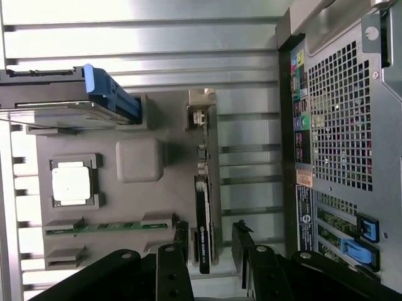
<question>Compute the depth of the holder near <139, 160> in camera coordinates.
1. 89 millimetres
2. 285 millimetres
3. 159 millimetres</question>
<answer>3. 159 millimetres</answer>
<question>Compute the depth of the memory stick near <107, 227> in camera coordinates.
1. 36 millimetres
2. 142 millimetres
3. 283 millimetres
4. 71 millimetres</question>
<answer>3. 283 millimetres</answer>
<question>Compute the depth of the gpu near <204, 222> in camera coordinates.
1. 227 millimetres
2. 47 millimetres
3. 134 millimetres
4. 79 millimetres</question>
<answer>1. 227 millimetres</answer>
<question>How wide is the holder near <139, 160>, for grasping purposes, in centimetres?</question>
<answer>3.0 centimetres</answer>
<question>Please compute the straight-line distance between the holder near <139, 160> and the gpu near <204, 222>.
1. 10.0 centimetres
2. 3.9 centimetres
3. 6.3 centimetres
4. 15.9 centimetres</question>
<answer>1. 10.0 centimetres</answer>
